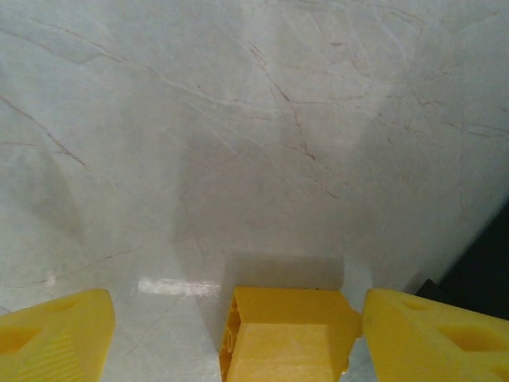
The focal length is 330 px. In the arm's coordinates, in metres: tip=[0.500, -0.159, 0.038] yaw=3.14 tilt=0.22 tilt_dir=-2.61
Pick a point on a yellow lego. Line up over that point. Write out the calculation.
Yellow lego: at (284, 336)
Where the gripper would land: (231, 282)
Offset right in the image ≈ 0.013 m
Offset up in the image ≈ -0.012 m
Image right, in the arm's axes = (cos(yaw), sin(yaw)) = (cos(3.14), sin(3.14)) = (-1.000, 0.002)
Image up, in the arm's axes = (-sin(yaw), cos(yaw)) = (-0.002, -1.000)
Move = offset right * image right + offset up * image up = 0.013 * (-1.000, 0.002) + (-0.012) * (-0.002, -1.000) = (-0.013, 0.012) m
New position = tip + move = (0.500, -0.159) + (-0.013, 0.012) = (0.487, -0.147) m
Distance to move = sqrt((-0.013)^2 + 0.012^2) = 0.018 m
Lined up to begin with (within 0.02 m)? 0.018 < 0.02, so yes
